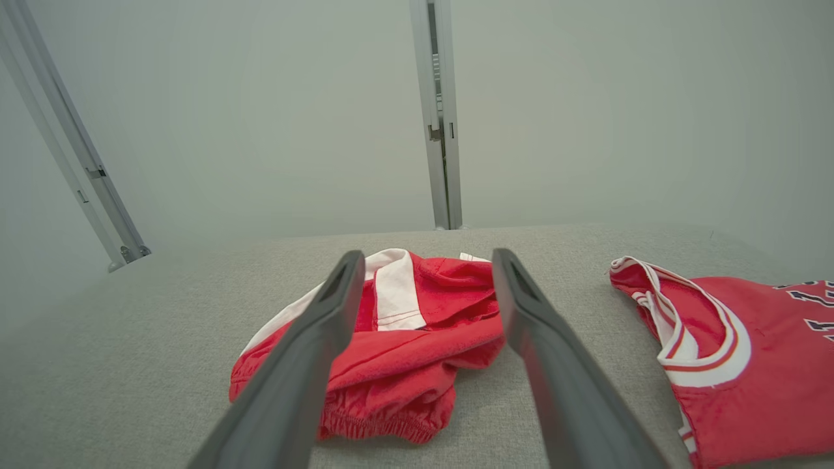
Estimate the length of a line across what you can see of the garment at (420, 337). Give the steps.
Physical span: about 14.5 cm
Edge pixels: (400, 436), (437, 258)
Apparent span = sqrt((437 - 400)^2 + (436 - 258)^2) = 182 px
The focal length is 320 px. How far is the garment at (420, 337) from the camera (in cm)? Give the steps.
Distance from the camera = focal length * physical span / apparent span = 320 * 14.5 / 182 = 25.5 cm
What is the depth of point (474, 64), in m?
0.674
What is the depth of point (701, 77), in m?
0.608
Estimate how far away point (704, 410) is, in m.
0.195
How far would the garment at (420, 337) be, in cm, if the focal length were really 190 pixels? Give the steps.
Distance from the camera = focal length * physical span / apparent span = 190 * 14.5 / 182 = 15.1 cm
